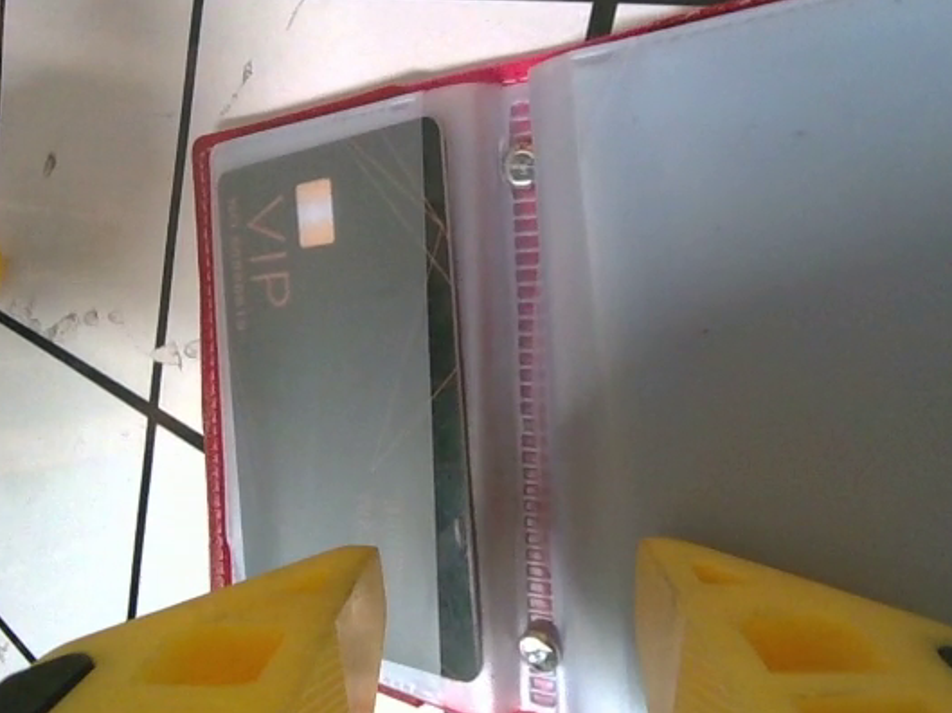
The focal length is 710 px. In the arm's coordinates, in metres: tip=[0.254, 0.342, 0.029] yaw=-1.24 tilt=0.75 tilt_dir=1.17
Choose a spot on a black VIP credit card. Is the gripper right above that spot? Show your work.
Black VIP credit card: at (341, 326)
Spot straight below the gripper: (560, 551)
Error right in the image ≈ -0.036 m
Error up in the image ≈ 0.034 m
Image right, in the arm's axes = (cos(yaw), sin(yaw)) = (cos(-1.24), sin(-1.24)) = (0.325, -0.946)
Image up, in the arm's axes = (-sin(yaw), cos(yaw)) = (0.946, 0.325)
Move = error right × image right + error up × image up = -0.036 × (0.325, -0.946) + 0.034 × (0.946, 0.325) = (0.020, 0.045) m
Target = tip + move = (0.254, 0.342) + (0.020, 0.045) = (0.274, 0.387) m
Distance to move = √(0.020² + 0.045²) = 0.049 m
Lined up (within 0.02 m)? 0.049 ≥ 0.02, so no
